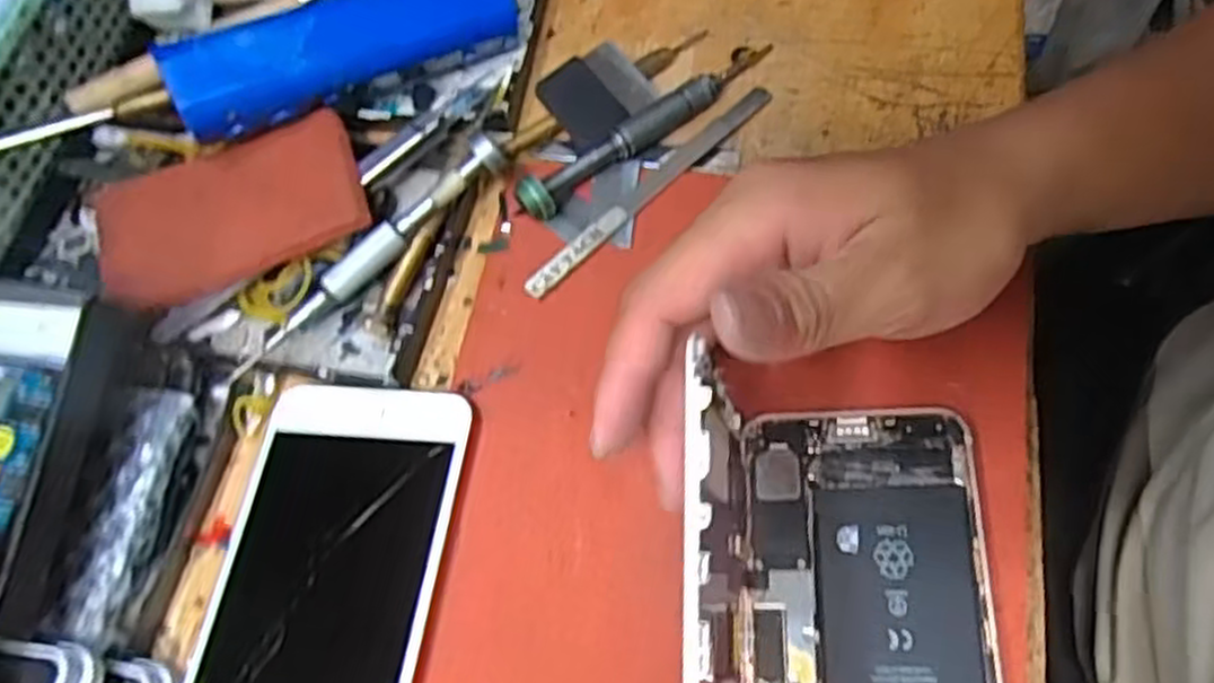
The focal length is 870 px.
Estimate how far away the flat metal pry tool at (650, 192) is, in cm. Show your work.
Opposite edges: (526, 294), (766, 89)
True span parallel to the image plane ≈ 12.5 cm
Span in the image = sqrt((766 - 526)^2 + (294 - 89)^2) = 316 px
Distance = focal length * true span / span in the image = 870 * 12.5 / 316 = 34.4 cm
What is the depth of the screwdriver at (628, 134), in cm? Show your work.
Opposite edges: (519, 204), (770, 51)
True span parallel to the image plane ≈ 11.8 cm
Span in the image = sqrt((770 - 519)^2 + (204 - 51)^2) = 294 px
Distance = focal length * true span / span in the image = 870 * 11.8 / 294 = 34.9 cm
